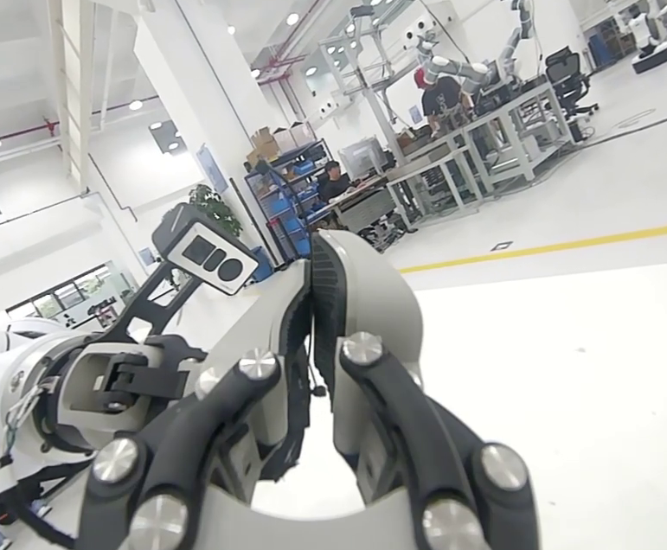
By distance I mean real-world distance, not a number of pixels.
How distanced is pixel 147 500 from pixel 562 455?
0.34 meters

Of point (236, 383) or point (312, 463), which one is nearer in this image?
point (236, 383)

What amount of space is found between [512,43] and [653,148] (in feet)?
5.50

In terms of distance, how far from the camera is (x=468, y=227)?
3.50m

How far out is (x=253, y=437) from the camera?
8.3 cm

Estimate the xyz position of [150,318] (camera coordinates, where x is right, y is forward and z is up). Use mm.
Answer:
(-127, 259, -30)

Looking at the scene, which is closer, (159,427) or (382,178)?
(159,427)

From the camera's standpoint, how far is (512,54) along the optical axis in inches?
155.36

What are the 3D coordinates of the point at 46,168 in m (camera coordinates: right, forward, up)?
(-5.343, 6.704, 1.991)

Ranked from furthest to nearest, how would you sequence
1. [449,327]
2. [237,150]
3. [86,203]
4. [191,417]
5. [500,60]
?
[86,203], [237,150], [500,60], [449,327], [191,417]

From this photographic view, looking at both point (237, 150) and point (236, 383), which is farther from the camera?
point (237, 150)

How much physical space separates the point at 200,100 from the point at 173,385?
17.608ft

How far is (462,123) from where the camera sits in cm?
387.5

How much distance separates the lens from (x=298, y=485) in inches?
16.53

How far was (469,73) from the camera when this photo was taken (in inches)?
140.21

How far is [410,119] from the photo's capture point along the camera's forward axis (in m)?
4.68

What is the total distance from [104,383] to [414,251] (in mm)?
3571

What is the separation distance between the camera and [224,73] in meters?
4.88

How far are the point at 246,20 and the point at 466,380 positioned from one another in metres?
7.64

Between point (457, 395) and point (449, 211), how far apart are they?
407.5 cm

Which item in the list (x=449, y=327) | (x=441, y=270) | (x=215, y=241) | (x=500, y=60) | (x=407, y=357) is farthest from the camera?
(x=500, y=60)

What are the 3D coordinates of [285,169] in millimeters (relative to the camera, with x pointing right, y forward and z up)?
(-644, 4916, 1385)

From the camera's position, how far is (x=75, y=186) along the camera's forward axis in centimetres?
690.3
